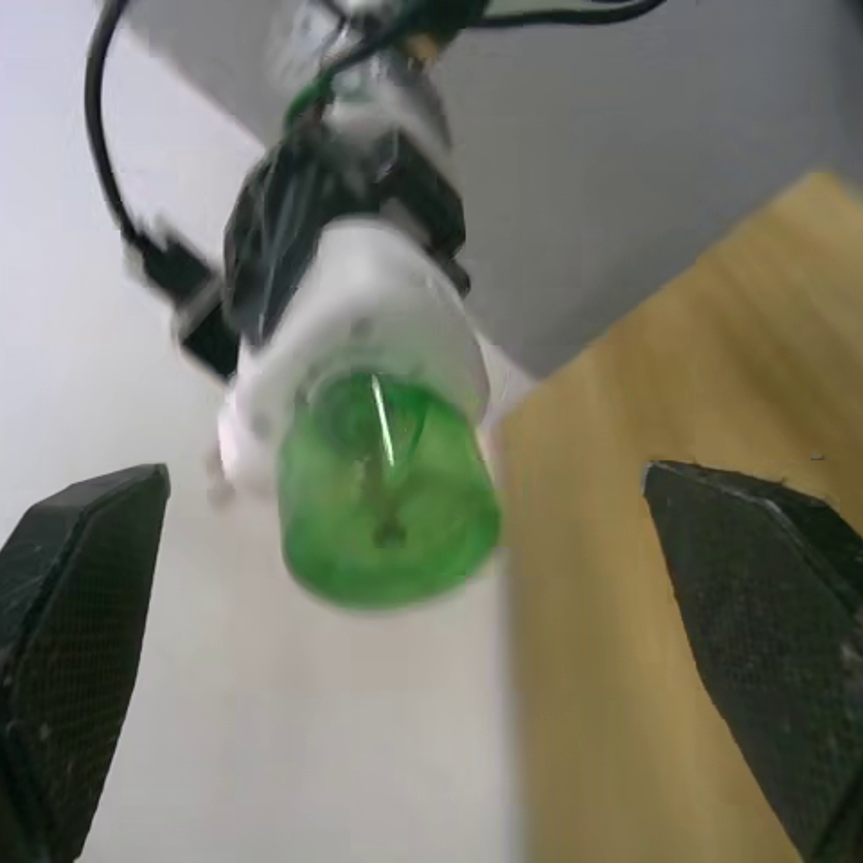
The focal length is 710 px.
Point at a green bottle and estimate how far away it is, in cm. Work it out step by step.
Position in the image: (389, 504)
Opposite edges: (389, 378), (389, 606)
Span in pixels = 606 − 378 = 228 px
Actual span ≈ 4.6 cm
Distance = focal length × actual span ÷ span in pixels = 710 × 4.6 ÷ 228 = 14.3 cm
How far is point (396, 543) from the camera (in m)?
0.136
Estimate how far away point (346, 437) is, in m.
0.136
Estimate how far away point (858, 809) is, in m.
0.062
